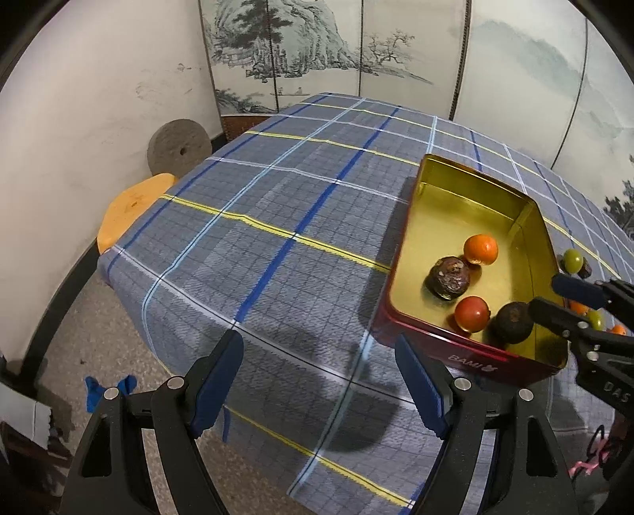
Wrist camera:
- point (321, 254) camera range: 23 cm.
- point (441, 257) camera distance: 23 cm.
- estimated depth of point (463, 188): 27 cm.
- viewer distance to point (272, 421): 15 cm.
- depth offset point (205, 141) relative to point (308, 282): 112 cm.
